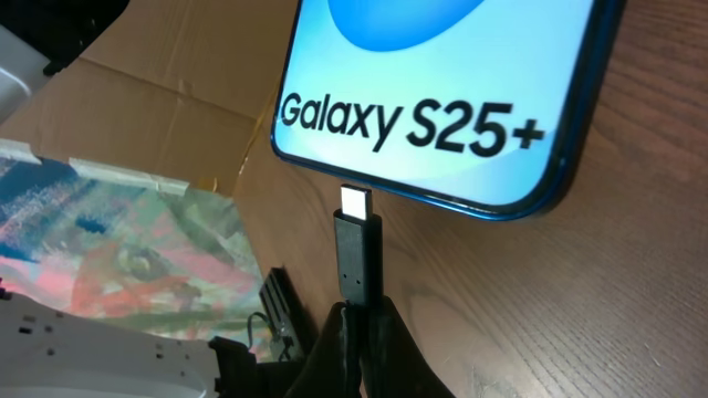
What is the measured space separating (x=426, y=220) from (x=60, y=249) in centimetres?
85.9

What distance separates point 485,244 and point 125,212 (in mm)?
821

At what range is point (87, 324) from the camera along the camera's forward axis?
0.953ft

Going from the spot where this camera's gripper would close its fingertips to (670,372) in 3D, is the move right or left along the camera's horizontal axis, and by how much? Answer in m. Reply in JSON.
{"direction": "right", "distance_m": 0.197}

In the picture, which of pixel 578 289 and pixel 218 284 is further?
pixel 218 284

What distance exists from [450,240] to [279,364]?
0.270 metres

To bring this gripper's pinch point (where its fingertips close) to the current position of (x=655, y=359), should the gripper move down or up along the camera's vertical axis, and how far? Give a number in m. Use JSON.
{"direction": "down", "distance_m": 0.068}

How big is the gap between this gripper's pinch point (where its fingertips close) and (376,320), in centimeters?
1.6

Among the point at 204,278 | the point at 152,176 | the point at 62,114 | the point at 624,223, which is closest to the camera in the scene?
the point at 624,223

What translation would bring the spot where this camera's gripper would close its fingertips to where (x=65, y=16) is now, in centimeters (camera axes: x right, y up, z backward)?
(-12.0, 11.1, -5.5)

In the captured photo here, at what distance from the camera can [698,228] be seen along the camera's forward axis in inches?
8.78

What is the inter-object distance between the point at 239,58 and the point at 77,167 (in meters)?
0.403

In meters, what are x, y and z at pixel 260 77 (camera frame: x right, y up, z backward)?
(-0.201, 0.266, -0.798)

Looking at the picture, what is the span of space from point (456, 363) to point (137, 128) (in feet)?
2.434

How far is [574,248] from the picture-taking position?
0.275 meters

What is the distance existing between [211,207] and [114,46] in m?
0.412

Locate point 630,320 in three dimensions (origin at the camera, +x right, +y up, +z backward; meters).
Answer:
(0.189, -0.083, -0.240)

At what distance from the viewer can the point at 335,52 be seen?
0.280 ft

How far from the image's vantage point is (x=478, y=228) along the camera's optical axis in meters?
0.343

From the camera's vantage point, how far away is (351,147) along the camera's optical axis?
3.07 inches

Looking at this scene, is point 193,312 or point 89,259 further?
point 193,312

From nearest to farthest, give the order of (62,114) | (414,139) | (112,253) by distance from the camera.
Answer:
(414,139) < (62,114) < (112,253)

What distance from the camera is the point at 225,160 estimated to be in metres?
0.865

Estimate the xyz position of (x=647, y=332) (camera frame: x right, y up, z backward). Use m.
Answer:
(0.193, -0.088, -0.231)

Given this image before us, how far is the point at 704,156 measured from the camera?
228 millimetres

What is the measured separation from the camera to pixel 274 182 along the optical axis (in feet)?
2.352

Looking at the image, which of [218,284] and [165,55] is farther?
[218,284]
